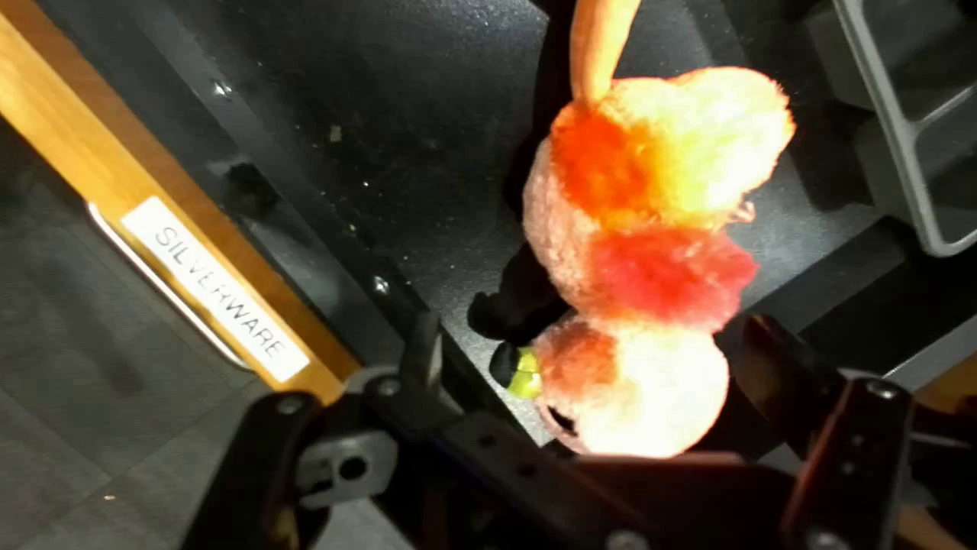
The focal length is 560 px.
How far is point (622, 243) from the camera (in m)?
0.203
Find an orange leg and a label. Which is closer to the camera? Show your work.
Orange leg: pixel (601, 46), depth ≈ 19.9 cm
Label: pixel (217, 286), depth ≈ 17.9 cm
Comparison: 17.9 < 19.9
Closer to the camera: label
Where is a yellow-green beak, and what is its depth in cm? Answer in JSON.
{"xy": [525, 373], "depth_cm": 25.6}
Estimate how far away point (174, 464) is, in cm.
119.5
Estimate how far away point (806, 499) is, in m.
0.077
